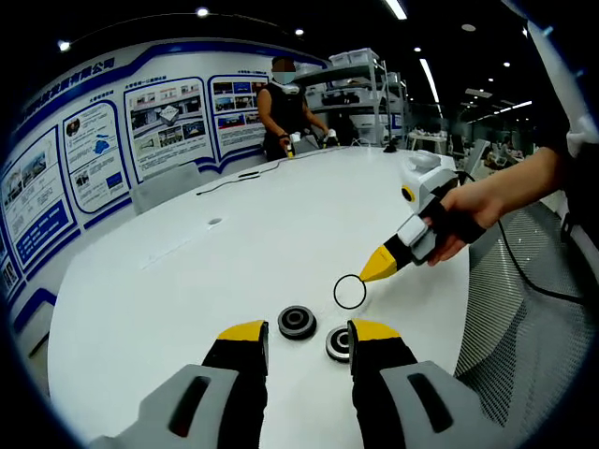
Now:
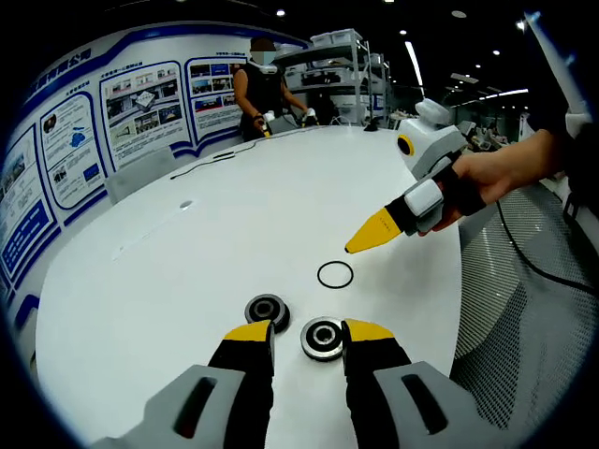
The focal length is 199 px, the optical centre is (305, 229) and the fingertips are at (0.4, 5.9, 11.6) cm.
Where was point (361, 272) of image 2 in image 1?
[374, 290]
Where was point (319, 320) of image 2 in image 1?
[342, 327]
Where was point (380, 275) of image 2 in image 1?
[392, 292]
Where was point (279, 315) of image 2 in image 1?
[307, 324]
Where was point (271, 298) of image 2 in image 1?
[301, 309]
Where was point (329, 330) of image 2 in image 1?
[349, 336]
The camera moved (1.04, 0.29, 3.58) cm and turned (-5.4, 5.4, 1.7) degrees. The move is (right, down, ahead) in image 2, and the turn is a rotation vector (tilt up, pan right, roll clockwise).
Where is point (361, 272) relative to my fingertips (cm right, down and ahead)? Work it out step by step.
Match in image 1: (374, 290)
Lens distortion: small
Without the rotation = (374, 290) rotated by (5.4, -5.4, -1.7) degrees = (354, 267)
Shift in x = 354 - 361 = -7 px, too small to triangulate
Estimated depth ≈ 23.5 cm
Right of the camera ≈ 7.0 cm
Down from the camera ≈ 5.4 cm
From the fingertips = (right, down, depth) - fingertips = (7.0, 5.4, 23.5) - (0.4, 5.9, 11.6) = (6.6, -0.5, 11.9) cm
Between the fingers? no
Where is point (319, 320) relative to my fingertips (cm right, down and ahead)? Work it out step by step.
Match in image 1: (342, 327)
Lens distortion: too large to triangulate
Estimated depth ≈ 16.8 cm
Right of the camera ≈ 1.3 cm
Down from the camera ≈ 8.3 cm
From the fingertips = (right, down, depth) - fingertips = (1.3, 8.3, 16.8) - (0.4, 5.9, 11.6) = (0.9, 2.4, 5.2) cm
Between the fingers? no
